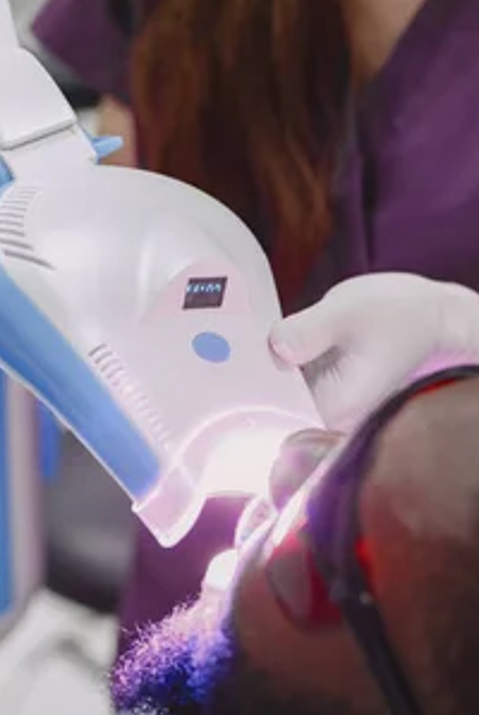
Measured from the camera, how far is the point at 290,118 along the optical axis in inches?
44.7

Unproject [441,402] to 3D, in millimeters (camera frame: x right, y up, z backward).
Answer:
(85, -19, -681)

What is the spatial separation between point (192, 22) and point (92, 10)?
0.41ft

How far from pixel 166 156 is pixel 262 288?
1.37 feet

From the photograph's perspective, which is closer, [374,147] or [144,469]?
[144,469]

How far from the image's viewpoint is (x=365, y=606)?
0.66 m

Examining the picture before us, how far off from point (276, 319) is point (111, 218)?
94 millimetres

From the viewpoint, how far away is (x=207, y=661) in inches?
28.5

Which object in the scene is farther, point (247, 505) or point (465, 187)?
point (465, 187)

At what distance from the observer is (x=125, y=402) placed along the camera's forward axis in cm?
72

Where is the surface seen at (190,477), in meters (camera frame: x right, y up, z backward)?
(-0.02, -0.05, -0.72)

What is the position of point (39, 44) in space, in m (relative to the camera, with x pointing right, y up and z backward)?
(-0.16, 0.24, -1.29)

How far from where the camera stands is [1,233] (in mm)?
756

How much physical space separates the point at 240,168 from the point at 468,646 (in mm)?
617

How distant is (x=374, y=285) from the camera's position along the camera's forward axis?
2.84 ft

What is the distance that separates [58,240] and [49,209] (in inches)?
0.8

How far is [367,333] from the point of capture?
86 cm

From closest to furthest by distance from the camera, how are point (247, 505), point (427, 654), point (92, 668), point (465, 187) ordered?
point (427, 654) → point (247, 505) → point (465, 187) → point (92, 668)

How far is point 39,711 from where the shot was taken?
197 centimetres

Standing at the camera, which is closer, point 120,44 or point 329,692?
point 329,692

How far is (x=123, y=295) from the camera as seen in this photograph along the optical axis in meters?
0.74

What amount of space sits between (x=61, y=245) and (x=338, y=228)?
16.3 inches

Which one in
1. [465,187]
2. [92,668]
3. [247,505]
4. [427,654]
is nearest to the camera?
[427,654]
